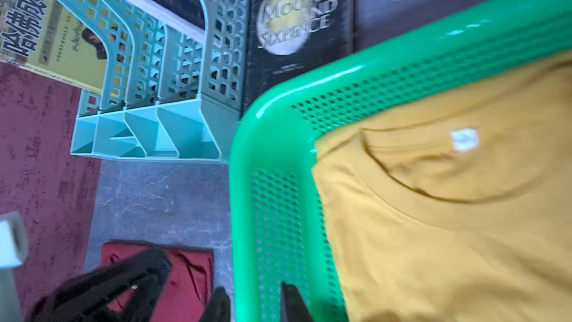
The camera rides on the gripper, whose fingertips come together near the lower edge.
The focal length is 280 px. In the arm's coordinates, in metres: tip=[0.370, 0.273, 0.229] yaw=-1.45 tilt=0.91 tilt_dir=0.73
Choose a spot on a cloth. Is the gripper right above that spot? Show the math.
Cloth: pixel (484, 190)
Going straight down, the gripper lands at: (384, 253)
Gap right in the picture ≈ 0.078 m
Gap up in the picture ≈ 0.050 m
Picture right, in the arm's axes = (cos(yaw), sin(yaw)) = (cos(-1.45), sin(-1.45)) = (0.121, -0.993)
Picture up, in the arm's axes = (-sin(yaw), cos(yaw)) = (0.993, 0.121)
Move = gap right × picture right + gap up × picture up = 0.078 × (0.121, -0.993) + 0.050 × (0.993, 0.121) = (0.059, -0.071) m
Target = tip + move = (0.370, 0.273) + (0.059, -0.071) = (0.429, 0.202) m
Length of the move = √(0.059² + (-0.071)²) = 0.092 m
Lined up (within 0.02 m)? 0.092 ≥ 0.02, so no
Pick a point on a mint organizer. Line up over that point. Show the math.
Mint organizer: pixel (164, 112)
Going straight down, the gripper lands at: (384, 253)
Gap right in the picture ≈ -0.257 m
Gap up in the picture ≈ 0.163 m
Picture right, in the arm's axes = (cos(yaw), sin(yaw)) = (cos(-1.45), sin(-1.45)) = (0.121, -0.993)
Picture up, in the arm's axes = (-sin(yaw), cos(yaw)) = (0.993, 0.121)
Move = gap right × picture right + gap up × picture up = -0.257 × (0.121, -0.993) + 0.163 × (0.993, 0.121) = (0.131, 0.275) m
Target = tip + move = (0.370, 0.273) + (0.131, 0.275) = (0.501, 0.548) m
Length of the move = √(0.131² + 0.275²) = 0.305 m
Lined up before moving (within 0.02 m)? 0.305 ≥ 0.02, so no
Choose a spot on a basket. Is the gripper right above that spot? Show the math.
Basket: pixel (495, 43)
Going straight down, the gripper lands at: (384, 253)
Gap right in the picture ≈ 0.094 m
Gap up in the picture ≈ 0.134 m
Picture right, in the arm's axes = (cos(yaw), sin(yaw)) = (cos(-1.45), sin(-1.45)) = (0.121, -0.993)
Picture up, in the arm's axes = (-sin(yaw), cos(yaw)) = (0.993, 0.121)
Move = gap right × picture right + gap up × picture up = 0.094 × (0.121, -0.993) + 0.134 × (0.993, 0.121) = (0.144, -0.077) m
Target = tip + move = (0.370, 0.273) + (0.144, -0.077) = (0.514, 0.196) m
Length of the move = √(0.144² + (-0.077)²) = 0.163 m
Lined up (within 0.02 m)? 0.163 ≥ 0.02, so no
